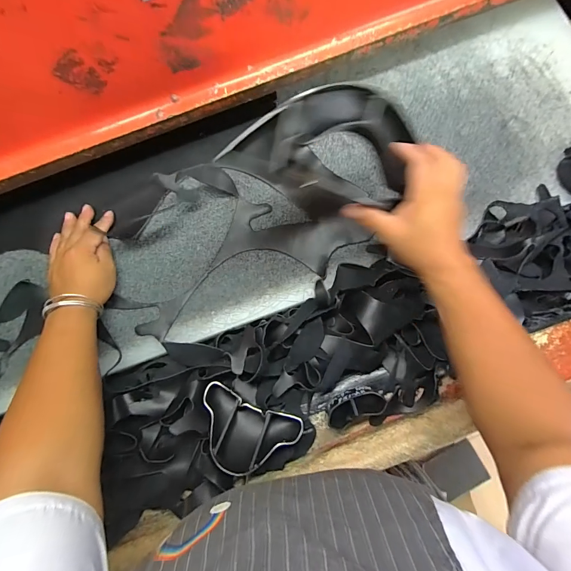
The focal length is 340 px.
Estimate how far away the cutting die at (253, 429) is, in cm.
42.9
